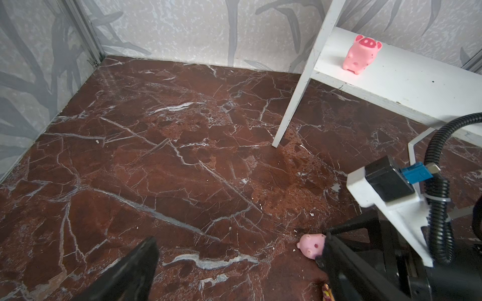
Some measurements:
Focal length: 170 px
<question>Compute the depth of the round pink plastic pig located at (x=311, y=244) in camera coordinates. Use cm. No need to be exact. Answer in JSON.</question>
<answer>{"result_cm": 24}</answer>
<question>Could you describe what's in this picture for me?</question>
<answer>A dark reddish-brown marble-patterned surface with pale veins fills most of the view, with a grey and white leafy or branch-like pattern behind it. A white shelf on the right holds a small pink pig-like object, and another small pink object is by the black gripper below. A white and black device with a ribbed black cable is at the right edge.</answer>
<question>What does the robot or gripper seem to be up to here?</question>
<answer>It seems to be picking up or handling a small pink pig-like toy, perhaps to place it on the white shelf.</answer>
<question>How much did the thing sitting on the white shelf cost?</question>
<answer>I can't tell its price from the photo.</answer>
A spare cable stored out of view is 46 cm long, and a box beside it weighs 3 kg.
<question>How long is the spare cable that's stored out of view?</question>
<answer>46 cm</answer>
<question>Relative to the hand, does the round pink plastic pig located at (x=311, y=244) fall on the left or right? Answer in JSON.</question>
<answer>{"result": "right"}</answer>
